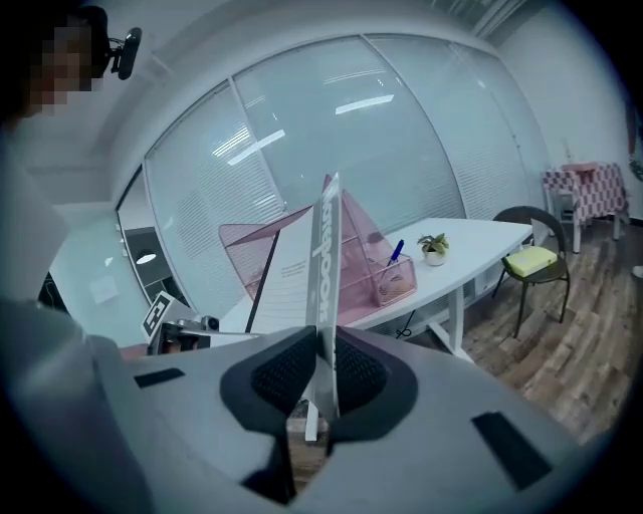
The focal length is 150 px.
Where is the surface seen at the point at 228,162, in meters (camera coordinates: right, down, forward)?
(-0.603, -0.594, 0.799)

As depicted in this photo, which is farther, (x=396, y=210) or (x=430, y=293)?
(x=396, y=210)

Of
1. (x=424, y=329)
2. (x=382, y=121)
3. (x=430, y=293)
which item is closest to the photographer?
(x=430, y=293)

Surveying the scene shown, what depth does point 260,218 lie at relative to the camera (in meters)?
0.86

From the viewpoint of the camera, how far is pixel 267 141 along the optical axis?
2.514ft

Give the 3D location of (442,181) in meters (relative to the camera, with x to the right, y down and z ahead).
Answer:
(0.749, -0.454, 0.743)

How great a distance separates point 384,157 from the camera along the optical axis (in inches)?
29.51

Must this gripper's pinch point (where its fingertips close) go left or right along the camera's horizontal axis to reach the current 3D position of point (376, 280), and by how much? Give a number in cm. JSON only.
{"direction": "right", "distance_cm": 11.4}

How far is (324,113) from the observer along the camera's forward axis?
0.71 m

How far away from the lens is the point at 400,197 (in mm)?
790

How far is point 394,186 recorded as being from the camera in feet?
2.56

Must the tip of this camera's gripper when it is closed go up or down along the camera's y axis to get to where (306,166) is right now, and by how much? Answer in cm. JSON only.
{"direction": "up", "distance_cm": 55.4}

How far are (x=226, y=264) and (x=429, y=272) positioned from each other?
1109 mm

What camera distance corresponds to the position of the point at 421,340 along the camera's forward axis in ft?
2.92

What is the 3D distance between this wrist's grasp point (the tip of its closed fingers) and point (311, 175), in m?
0.86

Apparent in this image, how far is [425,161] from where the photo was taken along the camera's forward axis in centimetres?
73.0

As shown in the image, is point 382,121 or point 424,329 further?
point 424,329

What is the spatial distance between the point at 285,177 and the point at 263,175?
0.14m

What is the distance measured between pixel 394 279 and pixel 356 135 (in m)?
0.87

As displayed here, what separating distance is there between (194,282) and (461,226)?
169.0 centimetres

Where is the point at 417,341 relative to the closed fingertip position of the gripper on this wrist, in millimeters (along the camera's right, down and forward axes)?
(697, 584, 796)

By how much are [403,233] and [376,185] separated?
31.3 centimetres

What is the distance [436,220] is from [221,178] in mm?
1290

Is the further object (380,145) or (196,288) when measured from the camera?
(196,288)

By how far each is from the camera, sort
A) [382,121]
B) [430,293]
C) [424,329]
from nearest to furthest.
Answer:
[430,293], [382,121], [424,329]

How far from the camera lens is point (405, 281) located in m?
0.29

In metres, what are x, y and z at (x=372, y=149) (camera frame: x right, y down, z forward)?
(0.287, -0.603, 0.745)
